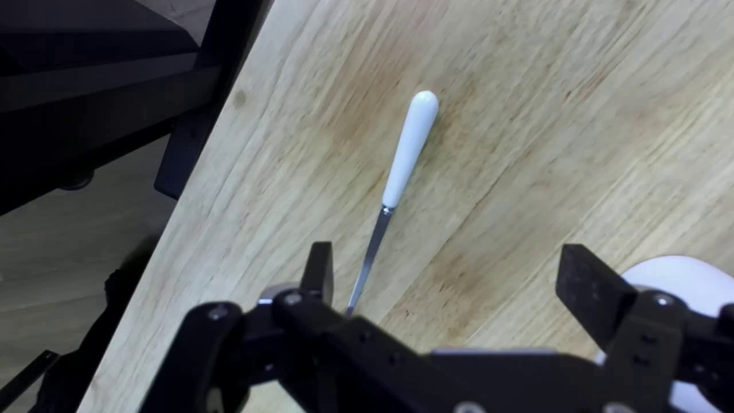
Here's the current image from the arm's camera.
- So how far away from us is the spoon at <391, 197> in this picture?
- The camera sees the spoon at <391, 197> at a depth of 0.219 meters.
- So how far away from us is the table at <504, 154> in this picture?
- The camera sees the table at <504, 154> at a depth of 0.216 meters.
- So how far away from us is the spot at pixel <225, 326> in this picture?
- The camera sees the spot at pixel <225, 326> at a depth of 0.102 meters.
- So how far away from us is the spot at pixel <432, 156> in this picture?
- The camera sees the spot at pixel <432, 156> at a depth of 0.219 meters.
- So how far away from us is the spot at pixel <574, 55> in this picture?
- The camera sees the spot at pixel <574, 55> at a depth of 0.196 meters.
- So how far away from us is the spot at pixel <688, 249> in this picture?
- The camera sees the spot at pixel <688, 249> at a depth of 0.231 meters.
